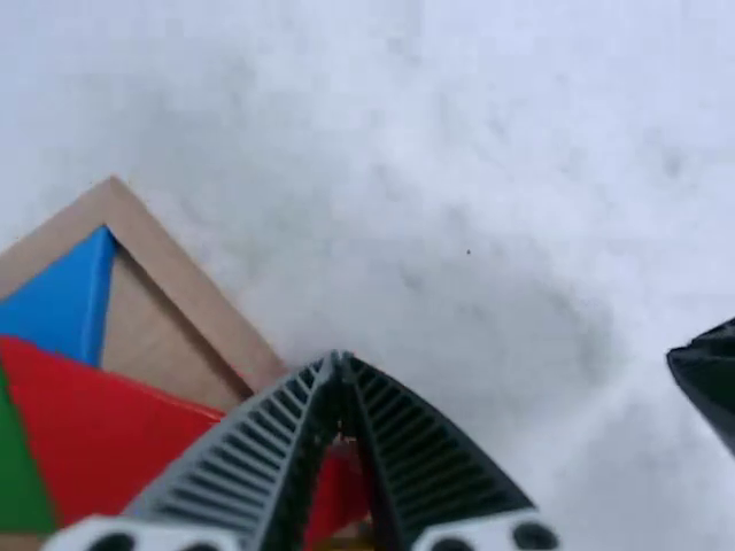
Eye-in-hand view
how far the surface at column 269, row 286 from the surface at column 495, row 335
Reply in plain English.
Taking depth into account, the surface at column 269, row 286 and the surface at column 495, row 335 are 6 centimeters apart.
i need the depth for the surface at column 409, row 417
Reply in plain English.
In this image, the depth of the surface at column 409, row 417 is roughly 11 centimeters.
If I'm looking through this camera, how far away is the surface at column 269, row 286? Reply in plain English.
The z-distance from the camera to the surface at column 269, row 286 is 13 centimeters.
